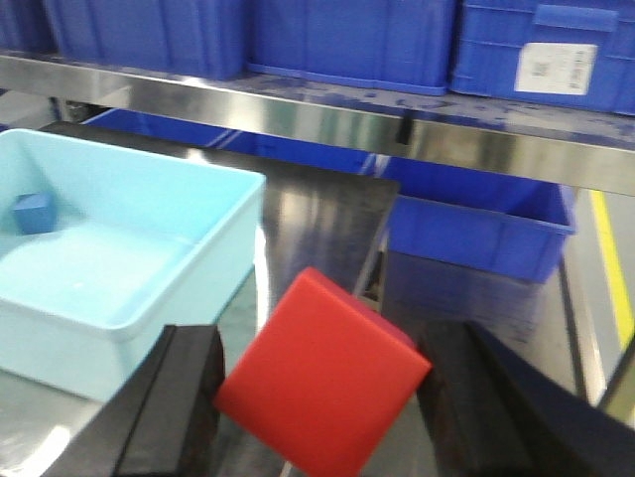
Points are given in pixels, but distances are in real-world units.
direct distance the spot at <540, 397>–the spot at <491, 391>: 0.011 meters
farther one between the spot at <48, 443> and the spot at <412, 147>: the spot at <412, 147>
Distance (the spot at <371, 332>, the spot at <573, 45>): 0.761 meters
the spot at <48, 443> to the spot at <554, 142> dist: 0.601 meters
